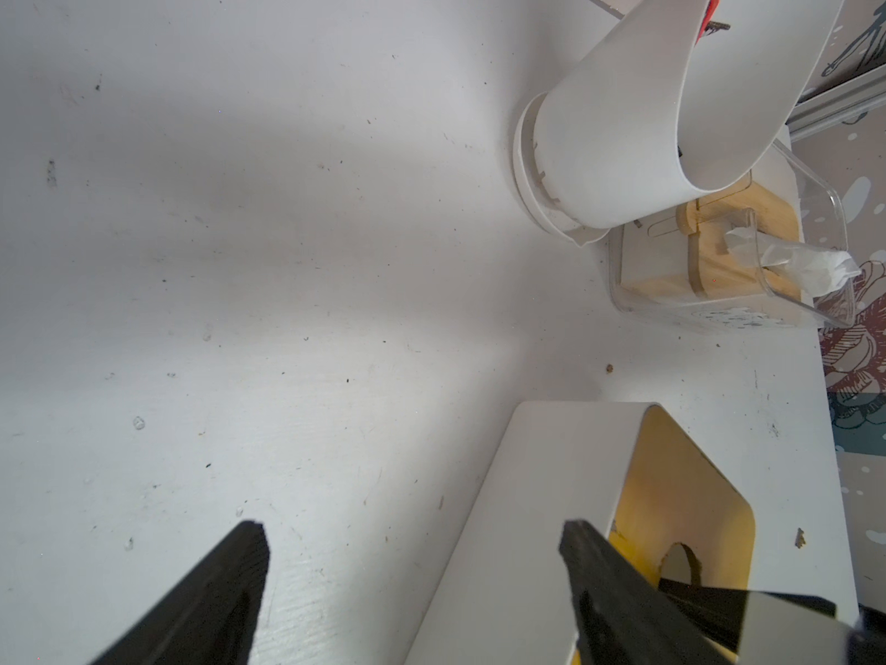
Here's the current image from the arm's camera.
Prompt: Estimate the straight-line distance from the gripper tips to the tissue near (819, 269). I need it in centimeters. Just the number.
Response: 31.0

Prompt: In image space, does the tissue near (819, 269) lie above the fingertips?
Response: yes

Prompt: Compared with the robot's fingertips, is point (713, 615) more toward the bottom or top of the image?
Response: bottom

